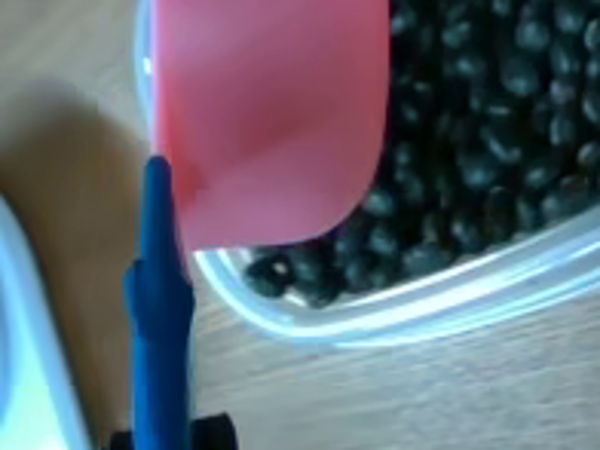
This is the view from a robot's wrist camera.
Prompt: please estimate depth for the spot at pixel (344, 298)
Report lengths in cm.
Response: 24.1 centimeters

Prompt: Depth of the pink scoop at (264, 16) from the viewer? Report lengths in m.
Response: 0.140 meters

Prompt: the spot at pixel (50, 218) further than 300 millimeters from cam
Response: yes

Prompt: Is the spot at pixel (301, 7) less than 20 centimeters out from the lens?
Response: yes

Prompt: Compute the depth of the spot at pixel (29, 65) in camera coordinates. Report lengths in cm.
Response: 42.7 centimeters

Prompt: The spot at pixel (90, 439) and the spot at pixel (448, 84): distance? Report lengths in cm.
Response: 26.6 centimeters

